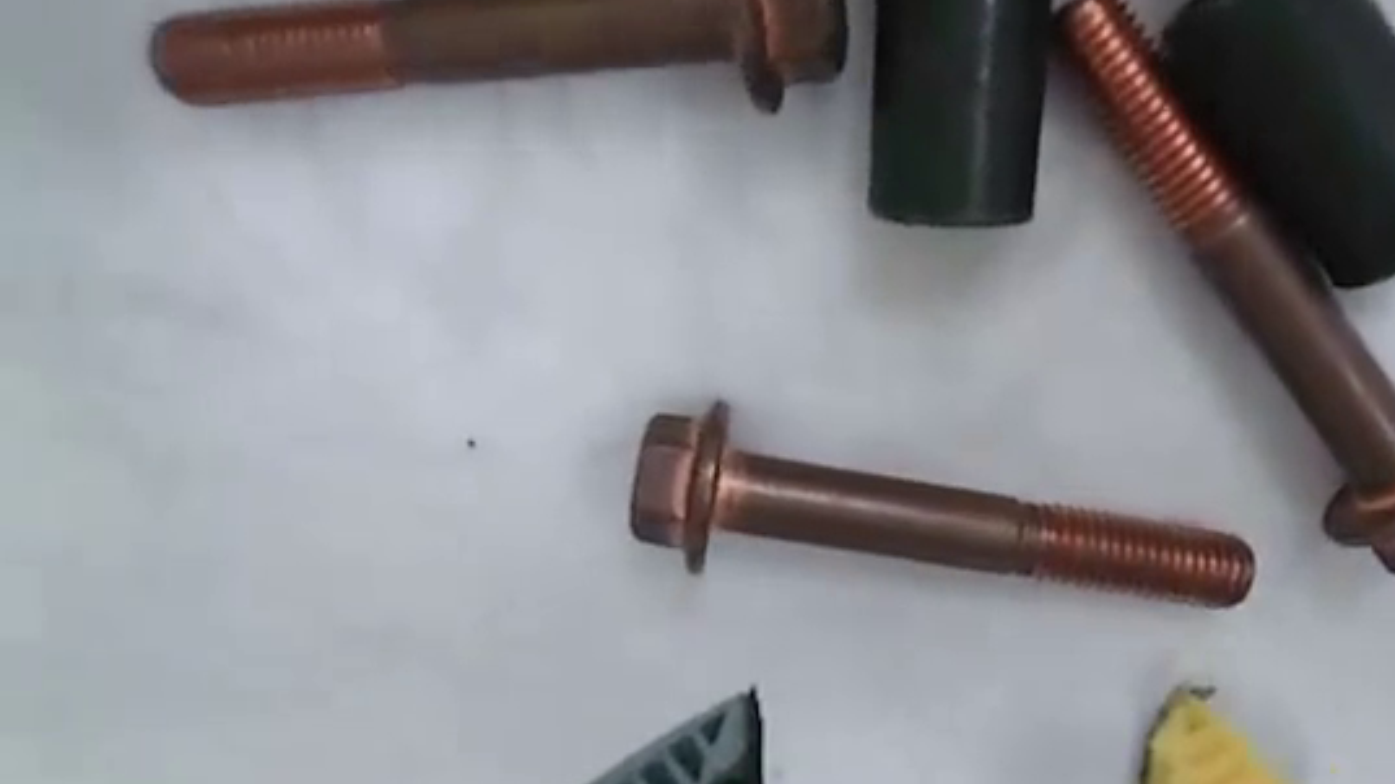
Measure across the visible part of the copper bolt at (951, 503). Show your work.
Actual size ≈ 6.0 cm
Endpoints: (635, 481), (1141, 517)
Size in the image = sqrt((1141 - 635)^2 + (517 - 481)^2) = 507 px
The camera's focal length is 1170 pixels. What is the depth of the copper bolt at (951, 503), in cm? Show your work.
Distance = focal length * actual size / size in the image = 1170 * 6.0 / 507 = 13.8 cm
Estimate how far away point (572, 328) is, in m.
0.14
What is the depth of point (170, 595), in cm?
15.4
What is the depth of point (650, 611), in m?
0.15
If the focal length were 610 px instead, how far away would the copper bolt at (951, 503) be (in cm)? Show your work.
Distance = focal length * actual size / size in the image = 610 * 6.0 / 507 = 7.2 cm
